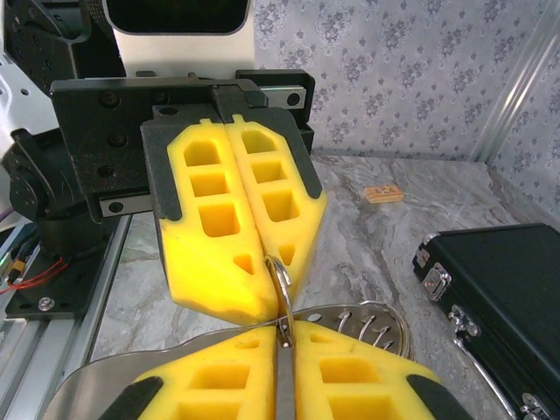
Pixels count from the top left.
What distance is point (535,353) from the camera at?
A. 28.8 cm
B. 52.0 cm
A
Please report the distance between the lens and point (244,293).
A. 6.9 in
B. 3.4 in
B
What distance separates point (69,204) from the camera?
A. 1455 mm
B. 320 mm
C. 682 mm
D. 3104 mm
B
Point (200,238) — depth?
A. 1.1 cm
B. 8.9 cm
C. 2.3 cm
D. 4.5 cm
B
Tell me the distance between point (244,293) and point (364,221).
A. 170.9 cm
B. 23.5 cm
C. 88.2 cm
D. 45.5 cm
D
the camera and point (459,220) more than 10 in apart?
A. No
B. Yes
B
